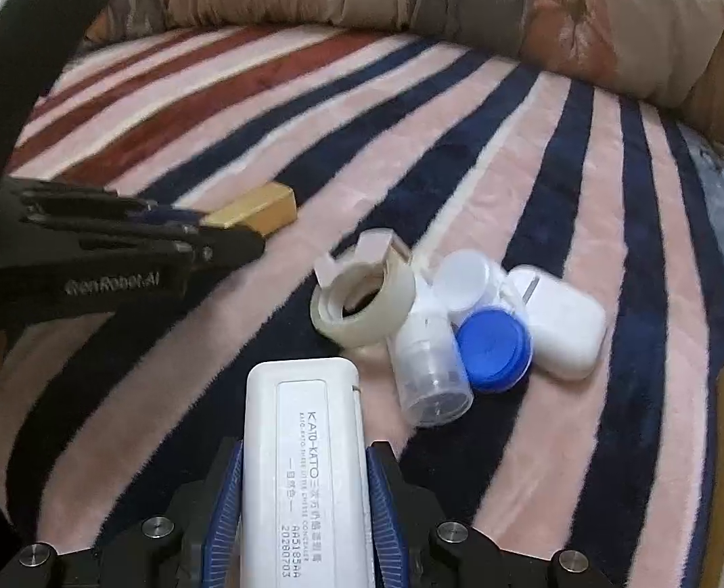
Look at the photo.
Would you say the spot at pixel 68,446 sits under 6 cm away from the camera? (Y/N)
N.
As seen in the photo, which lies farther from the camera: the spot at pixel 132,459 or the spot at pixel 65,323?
The spot at pixel 65,323.
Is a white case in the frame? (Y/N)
Y.
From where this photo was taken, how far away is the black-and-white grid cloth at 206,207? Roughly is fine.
Not in view.
